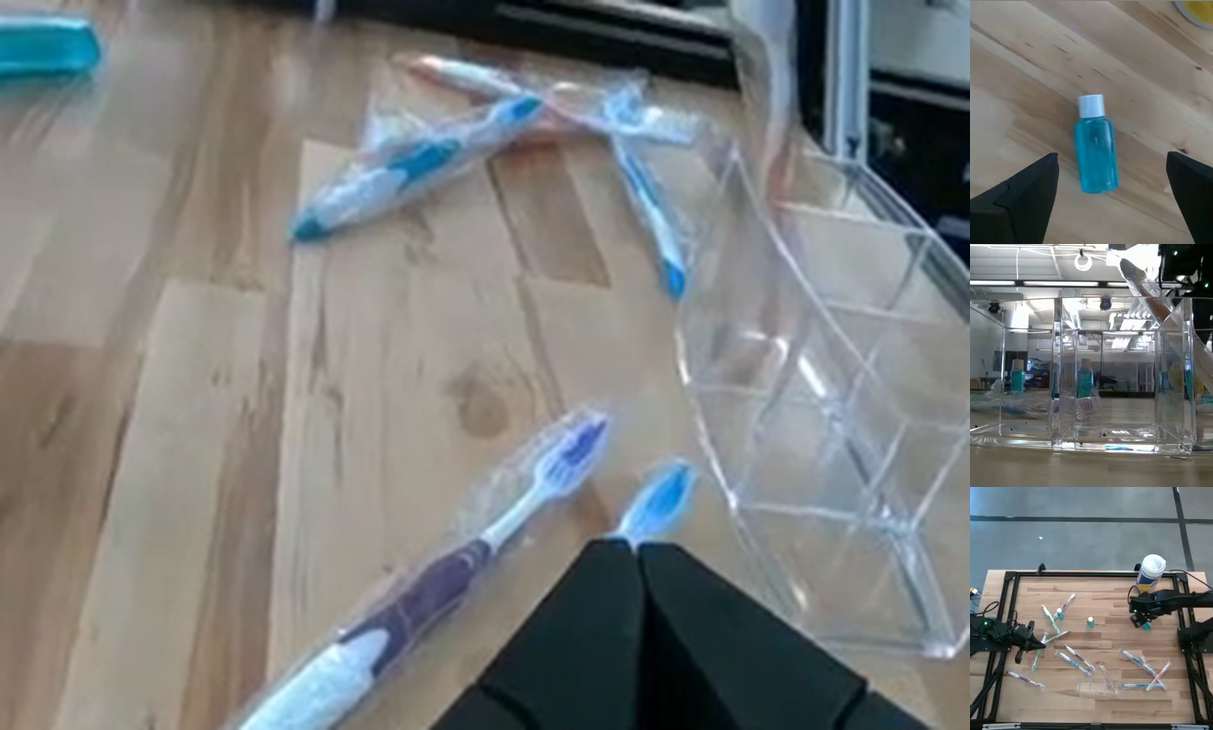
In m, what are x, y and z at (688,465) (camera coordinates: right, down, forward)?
(0.071, 0.035, 0.384)

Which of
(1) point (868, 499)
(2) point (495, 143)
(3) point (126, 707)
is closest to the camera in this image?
(3) point (126, 707)

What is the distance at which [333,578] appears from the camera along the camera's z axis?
12.15 inches

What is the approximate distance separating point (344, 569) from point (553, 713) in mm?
249

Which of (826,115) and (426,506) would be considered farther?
(826,115)

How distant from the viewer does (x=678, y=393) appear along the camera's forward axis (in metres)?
0.42

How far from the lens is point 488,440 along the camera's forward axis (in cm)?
37.6

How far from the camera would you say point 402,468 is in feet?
1.16

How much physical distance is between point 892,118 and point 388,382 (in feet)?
1.84

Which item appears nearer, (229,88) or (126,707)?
(126,707)

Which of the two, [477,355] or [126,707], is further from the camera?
[477,355]

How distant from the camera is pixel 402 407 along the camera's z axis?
381 mm

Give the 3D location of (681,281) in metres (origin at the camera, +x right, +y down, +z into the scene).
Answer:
(0.087, -0.036, 0.492)

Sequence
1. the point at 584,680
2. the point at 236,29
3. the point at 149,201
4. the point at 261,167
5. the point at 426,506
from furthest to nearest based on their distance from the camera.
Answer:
the point at 236,29, the point at 261,167, the point at 149,201, the point at 426,506, the point at 584,680

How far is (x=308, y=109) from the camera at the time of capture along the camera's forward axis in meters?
0.58

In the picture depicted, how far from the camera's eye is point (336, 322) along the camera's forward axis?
1.364 feet

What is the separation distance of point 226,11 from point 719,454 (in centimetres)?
44.4

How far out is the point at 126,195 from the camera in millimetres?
462

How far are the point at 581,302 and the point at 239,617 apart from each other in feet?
0.73

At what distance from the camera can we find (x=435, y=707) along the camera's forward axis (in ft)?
0.91

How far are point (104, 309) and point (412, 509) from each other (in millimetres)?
137

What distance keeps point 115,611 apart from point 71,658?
0.02 metres

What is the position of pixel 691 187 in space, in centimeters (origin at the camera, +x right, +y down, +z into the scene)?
(11.0, -9.2, 59.0)
